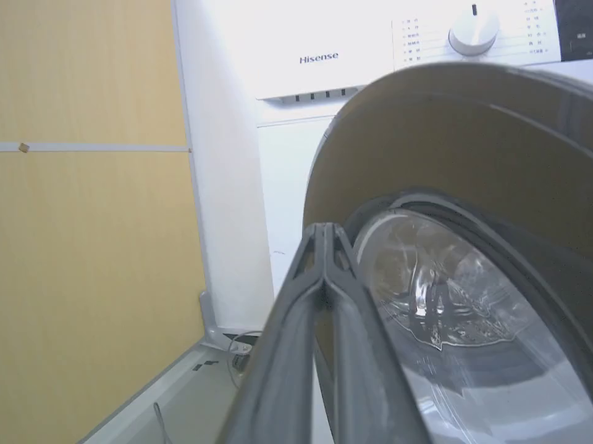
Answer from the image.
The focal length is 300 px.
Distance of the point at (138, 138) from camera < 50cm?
No
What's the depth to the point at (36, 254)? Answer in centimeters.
Around 69.6cm.
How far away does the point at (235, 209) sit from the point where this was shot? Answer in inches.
Around 43.2in.
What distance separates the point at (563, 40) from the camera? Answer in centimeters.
Depth: 30.3cm.
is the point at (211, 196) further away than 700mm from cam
Yes
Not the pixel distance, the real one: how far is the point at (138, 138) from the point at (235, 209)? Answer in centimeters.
My estimate is 36.5cm.
